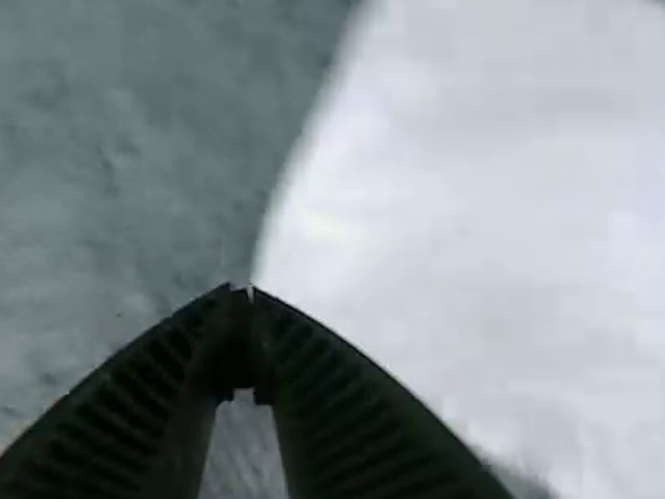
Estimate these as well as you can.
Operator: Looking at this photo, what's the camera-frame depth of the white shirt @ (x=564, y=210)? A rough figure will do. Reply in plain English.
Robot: The white shirt @ (x=564, y=210) appears at a camera distance of 23 cm.
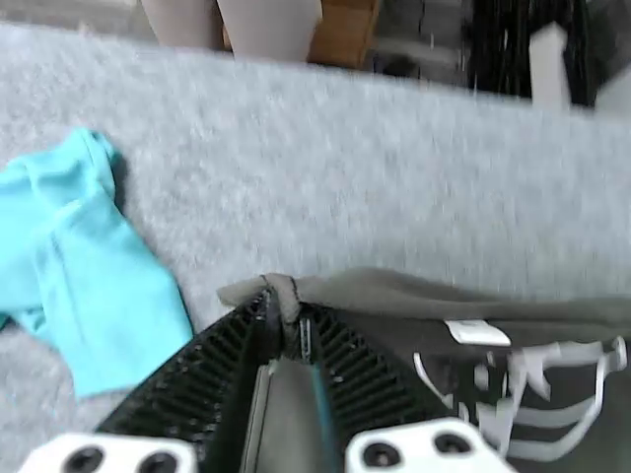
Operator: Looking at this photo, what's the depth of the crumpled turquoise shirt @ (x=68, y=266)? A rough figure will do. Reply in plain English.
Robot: The crumpled turquoise shirt @ (x=68, y=266) appears at a camera distance of 28 cm.
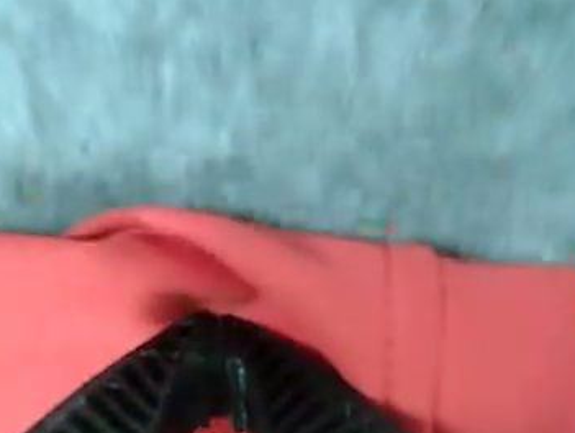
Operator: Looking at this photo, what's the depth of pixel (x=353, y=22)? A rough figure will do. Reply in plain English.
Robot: Pixel (x=353, y=22) appears at a camera distance of 9 cm.
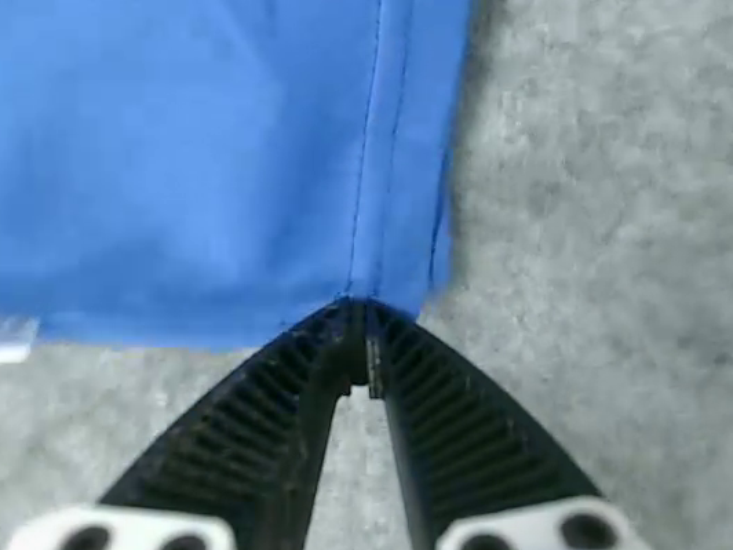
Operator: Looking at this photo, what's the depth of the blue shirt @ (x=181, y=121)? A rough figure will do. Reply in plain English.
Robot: The blue shirt @ (x=181, y=121) appears at a camera distance of 13 cm.
